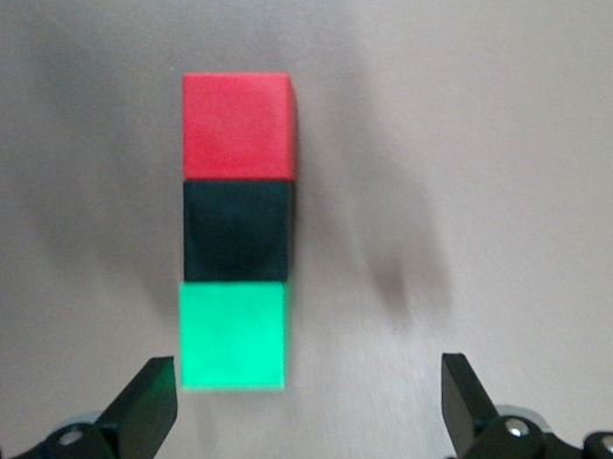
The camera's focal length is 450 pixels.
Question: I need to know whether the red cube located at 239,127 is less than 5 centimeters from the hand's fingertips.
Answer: No.

